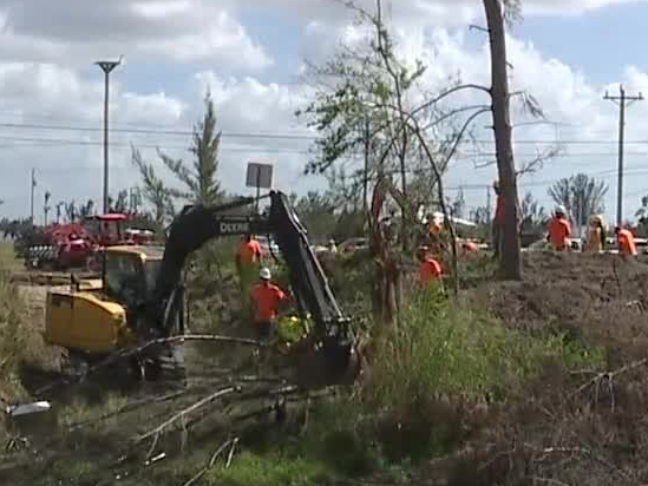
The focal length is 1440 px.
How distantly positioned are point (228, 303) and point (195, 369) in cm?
521

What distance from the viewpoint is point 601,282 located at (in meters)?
26.0

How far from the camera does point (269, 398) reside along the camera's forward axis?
1897cm

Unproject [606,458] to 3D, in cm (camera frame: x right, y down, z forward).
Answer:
(251, 192, 1304)

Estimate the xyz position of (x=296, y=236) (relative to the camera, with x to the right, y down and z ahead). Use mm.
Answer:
(-370, -87, 19556)

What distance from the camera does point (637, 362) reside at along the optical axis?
15.2 meters

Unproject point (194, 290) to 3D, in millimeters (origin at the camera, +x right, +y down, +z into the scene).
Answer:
(-2453, 902, 27157)

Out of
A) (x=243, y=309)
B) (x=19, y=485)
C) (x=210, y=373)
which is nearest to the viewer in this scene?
(x=19, y=485)

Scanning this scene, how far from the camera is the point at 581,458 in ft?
44.9

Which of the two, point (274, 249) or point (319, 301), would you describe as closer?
point (319, 301)

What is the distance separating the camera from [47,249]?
41.8m

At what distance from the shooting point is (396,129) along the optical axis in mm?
25210

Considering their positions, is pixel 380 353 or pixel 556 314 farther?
pixel 556 314

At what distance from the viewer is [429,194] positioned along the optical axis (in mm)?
25831

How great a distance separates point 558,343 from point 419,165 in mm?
7381

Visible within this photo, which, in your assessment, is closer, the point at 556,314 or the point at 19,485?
the point at 19,485

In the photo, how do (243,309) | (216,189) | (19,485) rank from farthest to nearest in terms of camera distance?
(216,189)
(243,309)
(19,485)

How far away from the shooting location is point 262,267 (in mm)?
23533

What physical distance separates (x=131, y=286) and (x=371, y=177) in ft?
22.7

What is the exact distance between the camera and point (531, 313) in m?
23.1

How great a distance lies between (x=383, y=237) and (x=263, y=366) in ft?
8.13

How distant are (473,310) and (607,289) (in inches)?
196

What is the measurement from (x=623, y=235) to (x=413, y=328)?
12.6m
